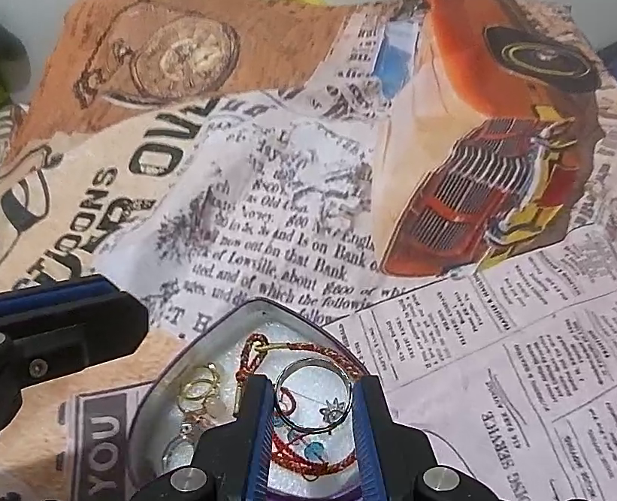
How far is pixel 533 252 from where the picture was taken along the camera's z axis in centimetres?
23.4

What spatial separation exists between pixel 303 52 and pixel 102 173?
1.092 feet

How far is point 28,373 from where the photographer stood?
8.9 centimetres

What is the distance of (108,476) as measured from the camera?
177 millimetres

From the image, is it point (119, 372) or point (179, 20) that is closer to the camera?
point (119, 372)

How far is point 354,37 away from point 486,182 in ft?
1.368

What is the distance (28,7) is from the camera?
1.228 metres

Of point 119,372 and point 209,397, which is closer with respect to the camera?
point 209,397

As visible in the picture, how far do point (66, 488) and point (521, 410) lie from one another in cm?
20.3

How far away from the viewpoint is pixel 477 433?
166mm

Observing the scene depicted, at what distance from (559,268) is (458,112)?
0.248 meters

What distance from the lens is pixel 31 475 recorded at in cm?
17.0

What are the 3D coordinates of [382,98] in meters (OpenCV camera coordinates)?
(0.077, -0.158, 0.459)

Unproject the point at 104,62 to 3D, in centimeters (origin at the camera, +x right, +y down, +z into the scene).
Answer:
(-25.1, -23.6, 50.2)

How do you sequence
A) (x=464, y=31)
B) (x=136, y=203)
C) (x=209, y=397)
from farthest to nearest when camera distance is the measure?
(x=464, y=31), (x=136, y=203), (x=209, y=397)

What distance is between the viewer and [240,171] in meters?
0.278

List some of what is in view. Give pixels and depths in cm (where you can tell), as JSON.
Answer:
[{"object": "tin", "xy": [177, 381], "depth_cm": 18.3}, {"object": "silver ring", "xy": [310, 386]}, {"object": "blanket", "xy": [583, 381], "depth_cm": 17.1}]

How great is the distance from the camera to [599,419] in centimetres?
15.7
